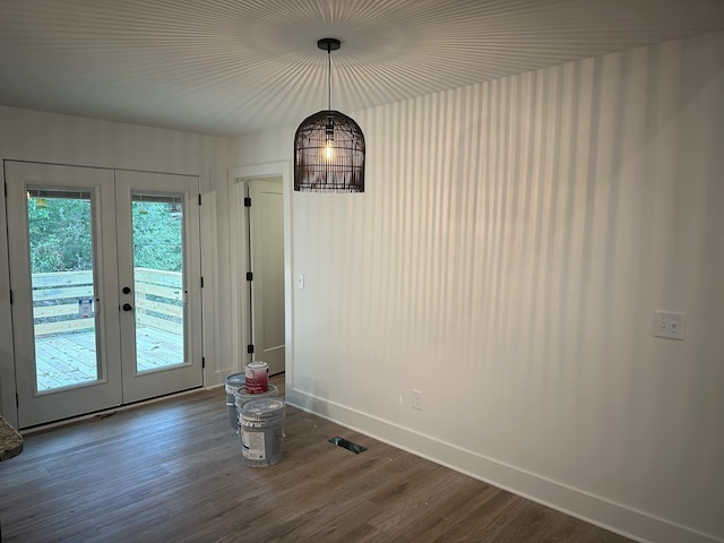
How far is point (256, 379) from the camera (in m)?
3.773
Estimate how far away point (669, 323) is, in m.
2.496
